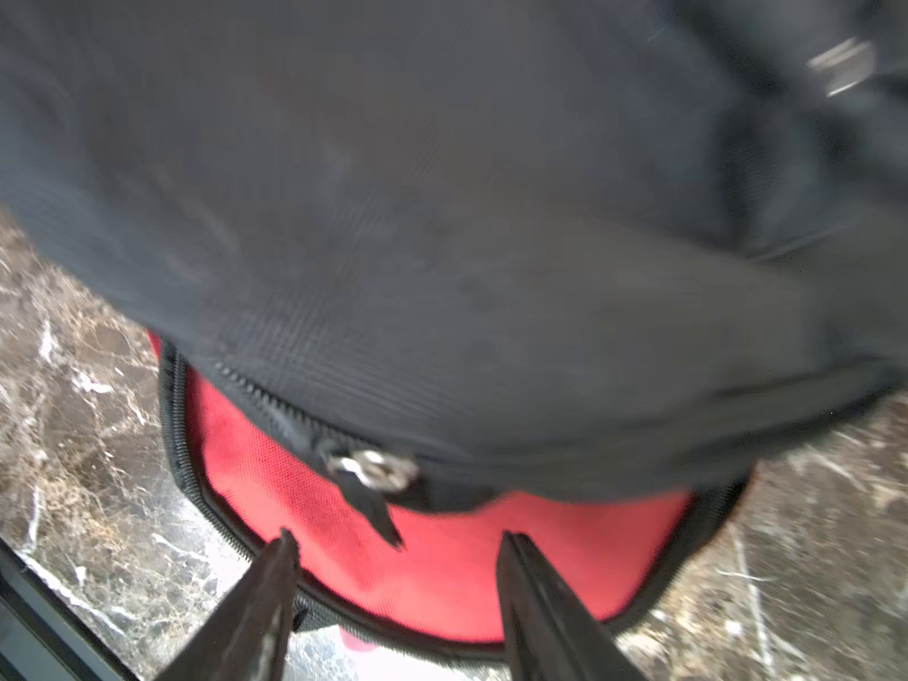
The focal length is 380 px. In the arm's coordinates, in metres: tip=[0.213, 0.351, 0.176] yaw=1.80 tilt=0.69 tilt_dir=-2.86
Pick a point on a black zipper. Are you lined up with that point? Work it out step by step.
Black zipper: pixel (323, 608)
Going straight down, the gripper lands at: (411, 478)
Gap right in the image ≈ -0.036 m
Gap up in the image ≈ -0.040 m
Image right, in the arm's axes = (cos(yaw), sin(yaw)) = (cos(1.80), sin(1.80)) = (-0.227, 0.974)
Image up, in the arm's axes = (-sin(yaw), cos(yaw)) = (-0.974, -0.227)
Move = gap right × image right + gap up × image up = -0.036 × (-0.227, 0.974) + (-0.040) × (-0.974, -0.227) = (0.047, -0.026) m
Target = tip + move = (0.213, 0.351) + (0.047, -0.026) = (0.260, 0.325) m
Distance to move = √(0.047² + (-0.026)²) = 0.054 m
Lined up (within 0.02 m)? 0.054 ≥ 0.02, so no
